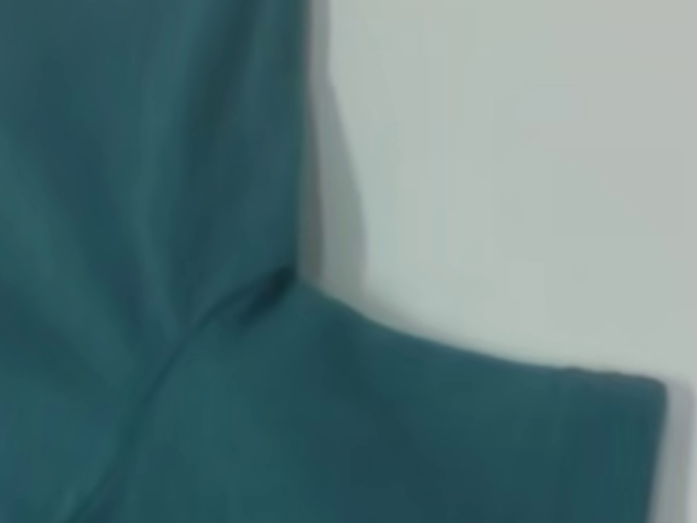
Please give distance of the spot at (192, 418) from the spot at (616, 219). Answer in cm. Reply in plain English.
Measured point to point, the spot at (192, 418) and the spot at (616, 219) are 9.5 centimetres apart.
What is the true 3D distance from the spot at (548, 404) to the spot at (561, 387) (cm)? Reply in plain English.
Going straight from the spot at (548, 404) to the spot at (561, 387) covers 0.4 centimetres.
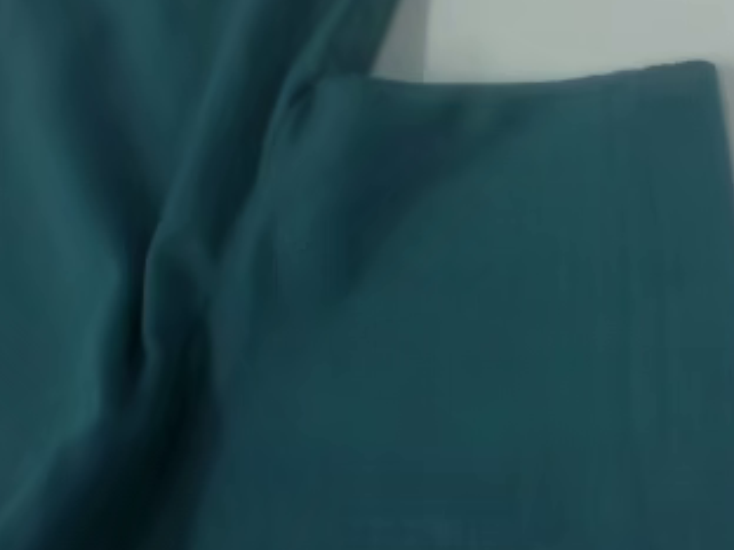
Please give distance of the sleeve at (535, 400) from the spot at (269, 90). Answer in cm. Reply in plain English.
Measured point to point, the sleeve at (535, 400) and the spot at (269, 90) are 8.8 centimetres apart.
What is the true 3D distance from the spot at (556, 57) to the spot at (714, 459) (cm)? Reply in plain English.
Going straight from the spot at (556, 57) to the spot at (714, 459) covers 8.7 centimetres.
